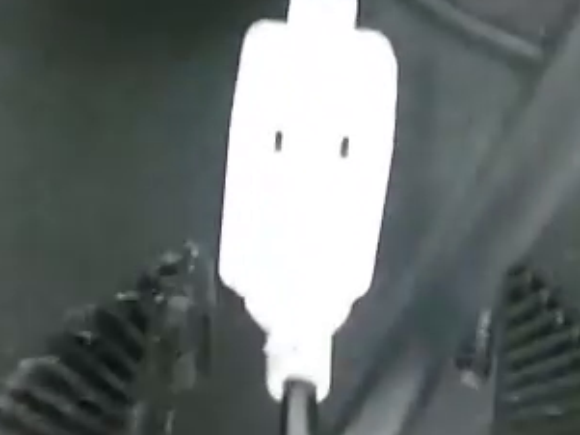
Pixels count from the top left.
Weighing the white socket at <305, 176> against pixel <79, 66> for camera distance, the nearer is the white socket at <305, 176>.
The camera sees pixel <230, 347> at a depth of 19.6 cm.
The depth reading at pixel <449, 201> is 18.1 cm.
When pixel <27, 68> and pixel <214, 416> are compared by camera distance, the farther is pixel <214, 416>.
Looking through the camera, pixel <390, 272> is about 18.8 cm away.
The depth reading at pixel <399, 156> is 17.7 cm.
